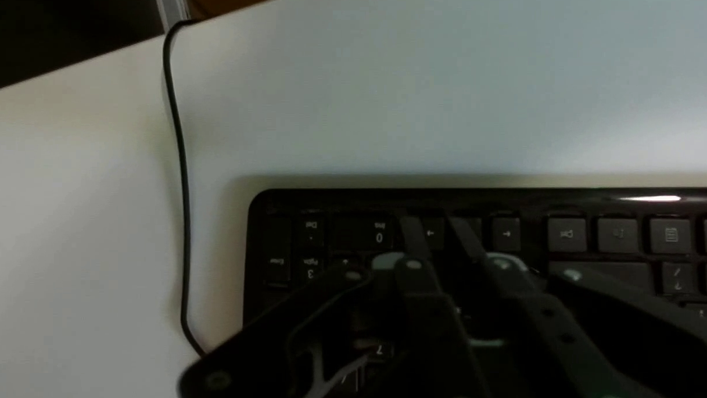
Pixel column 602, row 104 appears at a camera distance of 22.8 cm.
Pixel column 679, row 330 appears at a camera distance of 9.7 cm.
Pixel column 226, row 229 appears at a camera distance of 26.0 cm.
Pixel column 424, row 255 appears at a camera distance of 13.7 cm.
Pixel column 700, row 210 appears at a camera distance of 20.8 cm.
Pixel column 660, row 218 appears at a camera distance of 21.0 cm.
